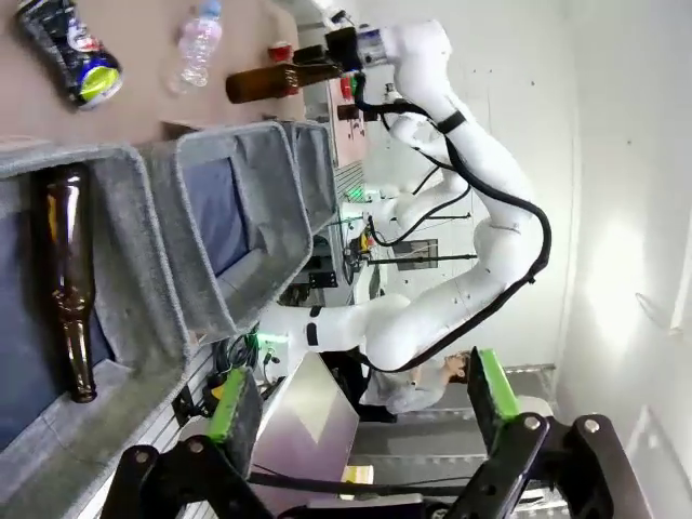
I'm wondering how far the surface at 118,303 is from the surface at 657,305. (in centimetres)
268.7
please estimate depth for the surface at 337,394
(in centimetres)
129.3
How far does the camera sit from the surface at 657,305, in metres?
1.894
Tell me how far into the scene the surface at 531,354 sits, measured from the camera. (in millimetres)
3787
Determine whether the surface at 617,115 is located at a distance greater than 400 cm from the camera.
no
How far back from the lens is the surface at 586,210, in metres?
2.957
